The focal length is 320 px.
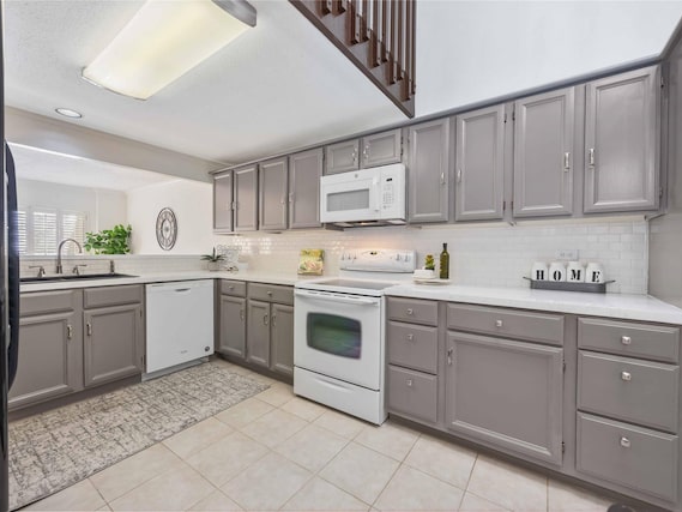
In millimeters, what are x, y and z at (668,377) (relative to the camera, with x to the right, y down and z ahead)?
(1444, 534, 1338)

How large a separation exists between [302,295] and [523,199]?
1718 millimetres

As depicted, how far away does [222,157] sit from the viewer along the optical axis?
389 cm

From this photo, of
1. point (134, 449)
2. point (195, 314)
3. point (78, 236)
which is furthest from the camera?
point (78, 236)

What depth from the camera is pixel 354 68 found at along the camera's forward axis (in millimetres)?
1948

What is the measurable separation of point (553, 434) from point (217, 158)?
4.10 metres

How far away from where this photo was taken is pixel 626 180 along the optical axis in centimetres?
167

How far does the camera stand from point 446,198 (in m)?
2.25

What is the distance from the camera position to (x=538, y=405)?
165 cm

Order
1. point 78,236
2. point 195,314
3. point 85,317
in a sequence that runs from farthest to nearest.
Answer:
point 78,236, point 195,314, point 85,317

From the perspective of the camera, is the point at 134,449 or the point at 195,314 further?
the point at 195,314

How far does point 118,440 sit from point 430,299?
2148mm

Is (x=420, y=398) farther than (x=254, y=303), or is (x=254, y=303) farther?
(x=254, y=303)

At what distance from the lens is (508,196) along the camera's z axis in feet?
6.62

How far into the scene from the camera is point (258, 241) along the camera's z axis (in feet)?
12.9

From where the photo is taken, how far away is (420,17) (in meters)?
2.46

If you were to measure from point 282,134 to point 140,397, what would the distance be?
2554 millimetres

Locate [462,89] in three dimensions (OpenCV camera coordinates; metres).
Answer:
(0.92, -1.26, 2.35)

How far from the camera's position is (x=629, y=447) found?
141 cm

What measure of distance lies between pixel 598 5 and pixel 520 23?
0.43 meters

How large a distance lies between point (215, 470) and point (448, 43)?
324 centimetres

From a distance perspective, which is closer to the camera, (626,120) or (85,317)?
(626,120)

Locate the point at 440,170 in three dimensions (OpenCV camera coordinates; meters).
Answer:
(0.73, -0.62, 2.28)
